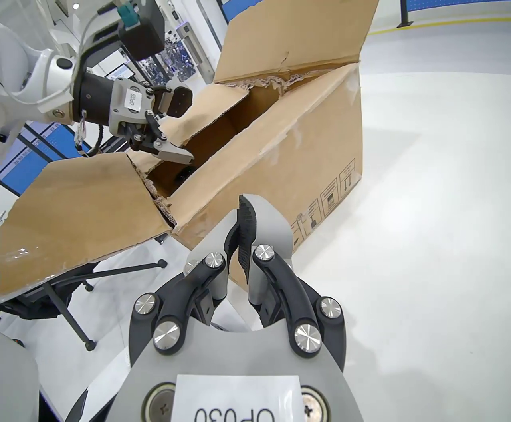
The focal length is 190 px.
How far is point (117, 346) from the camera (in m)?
1.034
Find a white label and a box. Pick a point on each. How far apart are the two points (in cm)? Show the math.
White label: pixel (203, 397), depth ≈ 4.6 cm
Box: pixel (276, 129), depth ≈ 17.6 cm
Offset in the image plane ≈ 12.7 cm
Depth offset = 17.6 - 4.6 = 13.0 cm
Total distance = √(offset in the image plane² + depth offset²) = √(12.7² + 13.0²) = 18.2 cm
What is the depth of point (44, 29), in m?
3.603
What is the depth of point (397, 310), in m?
0.170
